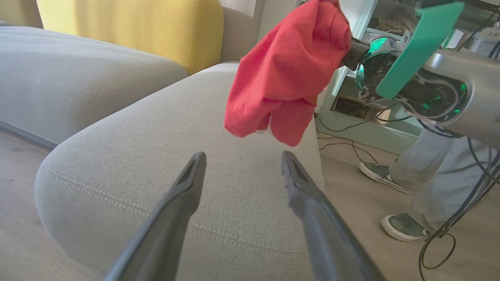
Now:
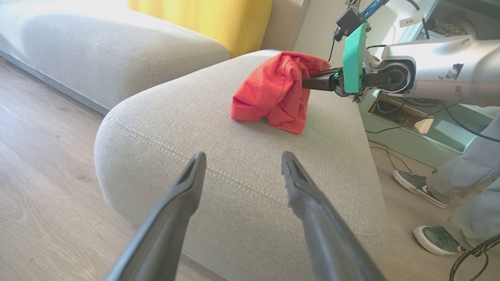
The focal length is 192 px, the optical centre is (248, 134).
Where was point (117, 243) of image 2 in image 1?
out of view
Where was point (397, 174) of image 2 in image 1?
[363, 167]
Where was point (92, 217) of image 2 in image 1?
[51, 264]
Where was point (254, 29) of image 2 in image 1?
[208, 44]
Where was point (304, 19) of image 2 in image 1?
[259, 28]
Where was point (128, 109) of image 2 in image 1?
[61, 155]
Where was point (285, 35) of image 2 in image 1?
[243, 45]
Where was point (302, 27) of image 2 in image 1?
[259, 36]
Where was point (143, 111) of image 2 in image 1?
[76, 156]
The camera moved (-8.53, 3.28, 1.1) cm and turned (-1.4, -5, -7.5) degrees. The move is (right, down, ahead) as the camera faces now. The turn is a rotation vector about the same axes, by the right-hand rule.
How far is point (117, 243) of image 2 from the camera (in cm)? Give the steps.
Same point in image 1: out of view, so can't triangulate
Depth ≈ 45.4 cm
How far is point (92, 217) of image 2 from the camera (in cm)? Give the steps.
Same point in image 1: (51, 264)
Lens distortion: too large to triangulate
Depth ≈ 48.4 cm
